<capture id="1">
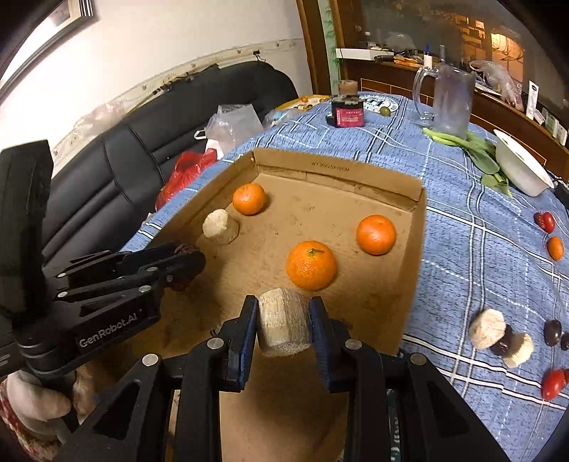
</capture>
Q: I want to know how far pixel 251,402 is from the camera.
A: 12 centimeters
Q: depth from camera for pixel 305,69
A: 117 centimeters
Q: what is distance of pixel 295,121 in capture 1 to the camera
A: 36 centimeters
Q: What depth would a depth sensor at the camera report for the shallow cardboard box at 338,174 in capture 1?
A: 21 centimeters
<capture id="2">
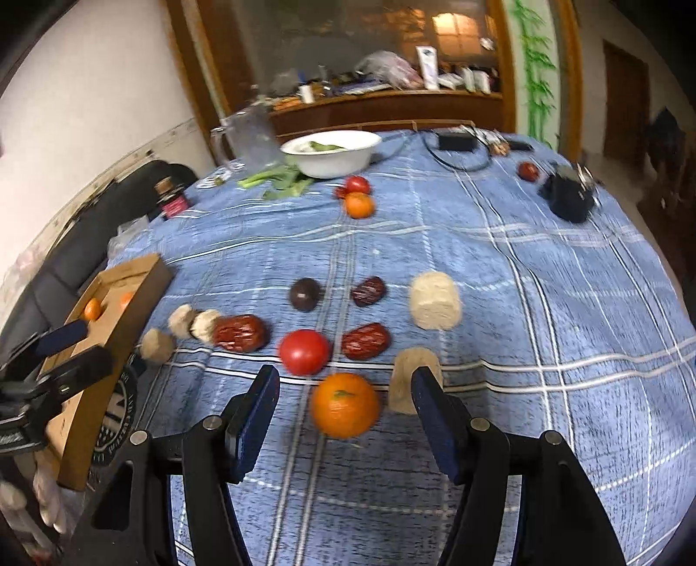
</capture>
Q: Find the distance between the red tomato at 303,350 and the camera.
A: 16 centimeters
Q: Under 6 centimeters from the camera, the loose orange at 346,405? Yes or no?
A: no
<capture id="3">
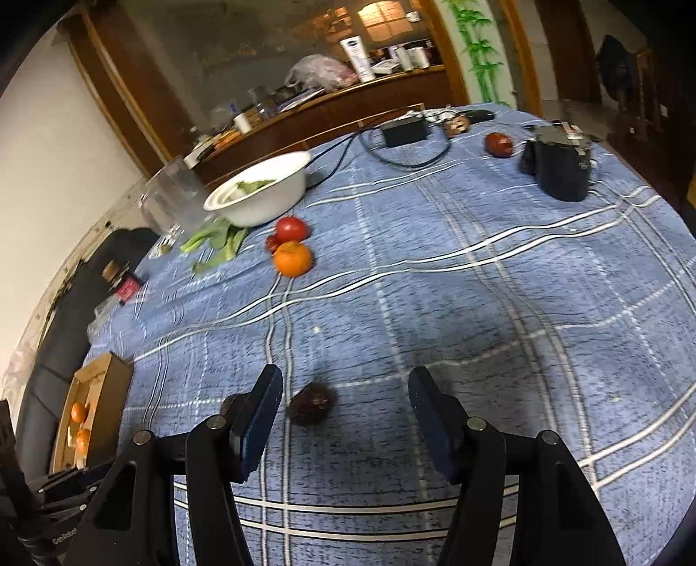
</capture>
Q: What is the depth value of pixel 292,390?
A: 16 centimeters
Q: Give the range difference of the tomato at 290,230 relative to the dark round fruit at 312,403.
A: 12 centimeters
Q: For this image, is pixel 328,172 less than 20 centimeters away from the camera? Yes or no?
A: no
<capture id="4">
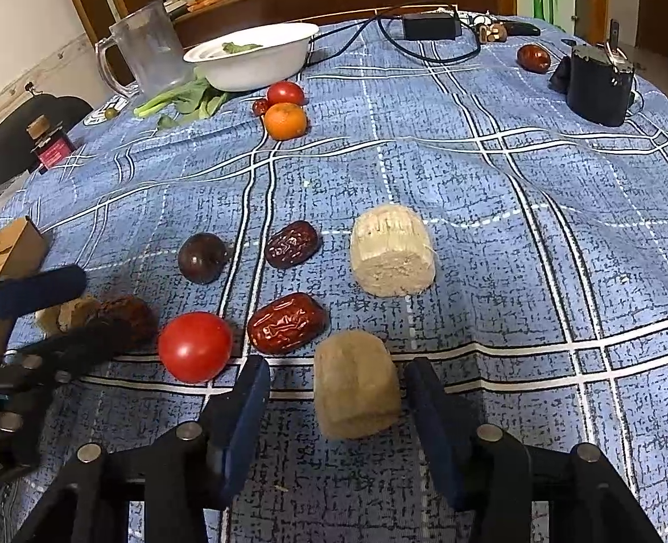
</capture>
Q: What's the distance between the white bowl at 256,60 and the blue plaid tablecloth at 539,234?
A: 29 centimeters
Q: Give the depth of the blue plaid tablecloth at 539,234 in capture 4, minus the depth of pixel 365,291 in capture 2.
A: -5 centimeters
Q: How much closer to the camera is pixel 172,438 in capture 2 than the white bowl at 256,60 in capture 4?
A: 22 centimeters
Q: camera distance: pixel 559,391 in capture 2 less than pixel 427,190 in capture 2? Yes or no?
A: yes
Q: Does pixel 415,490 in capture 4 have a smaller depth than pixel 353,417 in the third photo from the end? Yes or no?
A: yes
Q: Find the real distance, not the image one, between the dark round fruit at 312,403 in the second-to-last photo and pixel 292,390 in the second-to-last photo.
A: 3 centimeters
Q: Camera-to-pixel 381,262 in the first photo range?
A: 17 centimeters
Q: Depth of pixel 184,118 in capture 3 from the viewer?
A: 95 centimeters
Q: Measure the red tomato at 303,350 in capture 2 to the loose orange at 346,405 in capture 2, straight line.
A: 5 centimeters
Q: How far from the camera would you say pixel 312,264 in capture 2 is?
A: 25 centimeters
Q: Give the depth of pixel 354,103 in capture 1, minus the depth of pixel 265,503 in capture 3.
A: 18 centimeters
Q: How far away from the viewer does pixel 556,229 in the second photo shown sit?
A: 21 centimeters
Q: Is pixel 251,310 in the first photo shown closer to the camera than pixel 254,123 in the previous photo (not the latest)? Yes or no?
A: yes
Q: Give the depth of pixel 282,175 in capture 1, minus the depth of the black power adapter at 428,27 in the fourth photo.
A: -10 centimeters
